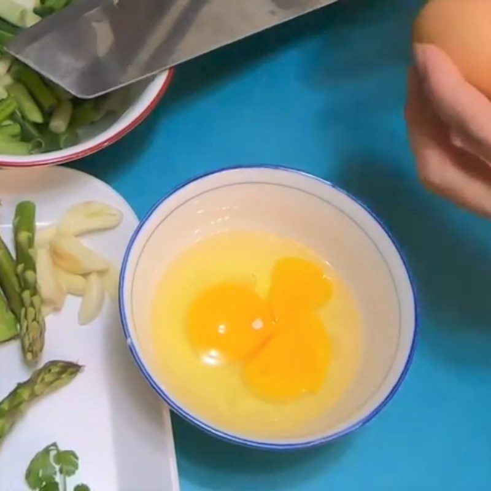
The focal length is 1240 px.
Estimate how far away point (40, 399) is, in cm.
51.4
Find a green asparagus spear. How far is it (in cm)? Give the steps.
Position in the image: (28, 282)
Edge pixels: (22, 201), (34, 361)
Apparent size = sqrt((34 - 22)^2 + (361 - 201)^2) = 160 px
Physical size: about 6.8 cm
Depth = focal length * physical size / apparent size = 1240 * 6.8 / 160 = 52.7 cm
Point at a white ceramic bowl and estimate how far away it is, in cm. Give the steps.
Position in the image: (304, 226)
Edge pixels: (151, 211), (414, 341)
Apparent size = sqrt((414 - 151)^2 + (341 - 211)^2) = 293 px
Physical size: about 12.5 cm
Depth = focal length * physical size / apparent size = 1240 * 12.5 / 293 = 52.9 cm
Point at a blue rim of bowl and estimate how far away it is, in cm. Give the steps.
Position in the image: (222, 433)
Edge pixels: (136, 231), (377, 413)
Apparent size = sqrt((377 - 136)^2 + (413 - 231)^2) = 302 px
Physical size: about 11.5 cm
Depth = focal length * physical size / apparent size = 1240 * 11.5 / 302 = 47.2 cm
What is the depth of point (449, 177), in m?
0.503
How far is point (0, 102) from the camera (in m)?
0.566
